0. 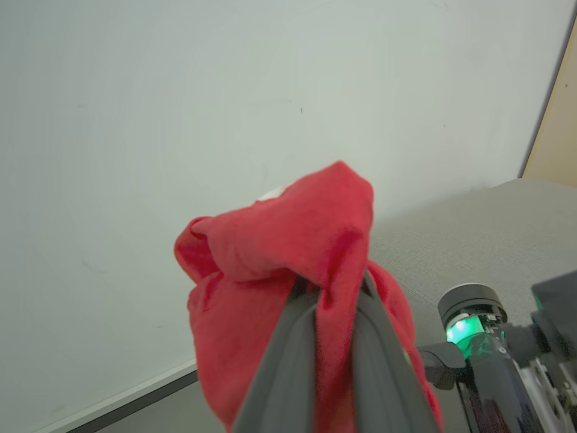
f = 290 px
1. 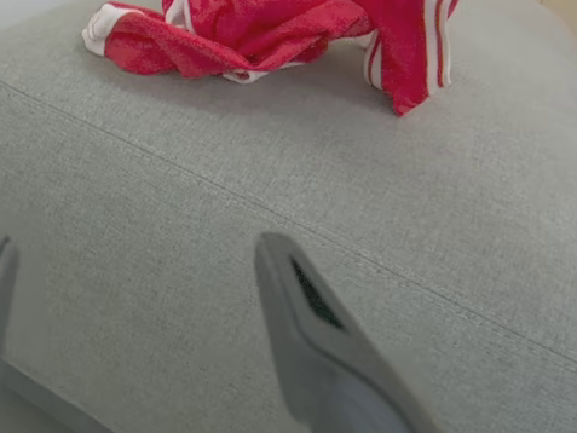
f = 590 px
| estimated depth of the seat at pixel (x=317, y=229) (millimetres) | 363 |
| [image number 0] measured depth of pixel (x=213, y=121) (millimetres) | 528 |
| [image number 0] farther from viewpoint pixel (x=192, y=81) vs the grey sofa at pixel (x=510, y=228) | grey sofa at pixel (x=510, y=228) |
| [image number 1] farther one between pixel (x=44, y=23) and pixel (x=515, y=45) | pixel (x=515, y=45) |
